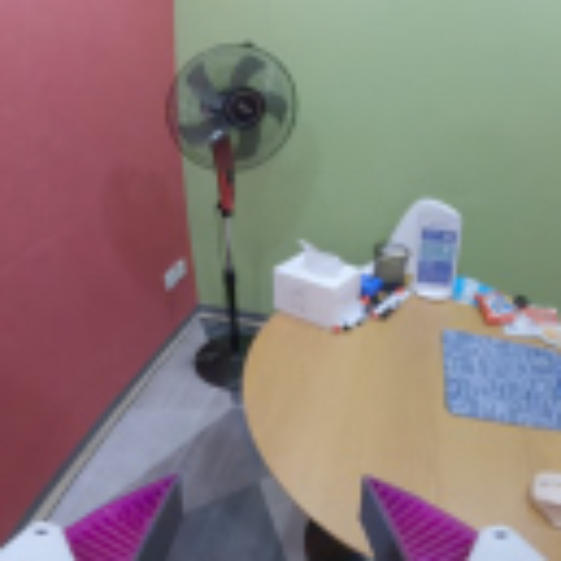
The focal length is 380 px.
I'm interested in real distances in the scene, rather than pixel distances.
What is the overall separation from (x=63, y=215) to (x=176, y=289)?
0.824 m

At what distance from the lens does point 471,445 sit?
482 mm

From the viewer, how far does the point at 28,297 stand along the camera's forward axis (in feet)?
3.270

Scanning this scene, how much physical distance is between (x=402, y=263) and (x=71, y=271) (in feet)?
3.425

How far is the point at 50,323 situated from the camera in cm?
109.4

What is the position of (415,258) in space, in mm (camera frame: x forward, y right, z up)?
(1315, 483, 90)

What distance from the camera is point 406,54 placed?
1260 mm

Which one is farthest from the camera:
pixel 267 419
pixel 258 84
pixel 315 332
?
pixel 258 84

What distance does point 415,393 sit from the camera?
588mm

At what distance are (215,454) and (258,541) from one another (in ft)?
1.308

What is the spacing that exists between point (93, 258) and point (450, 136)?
1.458 meters

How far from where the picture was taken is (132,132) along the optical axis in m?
1.356

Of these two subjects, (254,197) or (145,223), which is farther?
(254,197)

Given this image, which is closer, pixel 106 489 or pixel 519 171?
pixel 106 489

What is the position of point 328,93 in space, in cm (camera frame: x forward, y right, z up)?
(143.0, 19.7, 78.2)

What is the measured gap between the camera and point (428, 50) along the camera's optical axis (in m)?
1.223

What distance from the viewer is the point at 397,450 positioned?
48.4 centimetres

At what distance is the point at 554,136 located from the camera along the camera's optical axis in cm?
120.0

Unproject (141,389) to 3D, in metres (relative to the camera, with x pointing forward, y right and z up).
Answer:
(1.607, -0.638, -0.480)

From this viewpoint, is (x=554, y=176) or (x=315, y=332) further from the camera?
(x=554, y=176)

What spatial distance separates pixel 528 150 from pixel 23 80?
1830 mm

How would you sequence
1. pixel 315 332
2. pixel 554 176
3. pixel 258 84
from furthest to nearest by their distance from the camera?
pixel 554 176 > pixel 258 84 > pixel 315 332

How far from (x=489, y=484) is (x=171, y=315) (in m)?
1.655
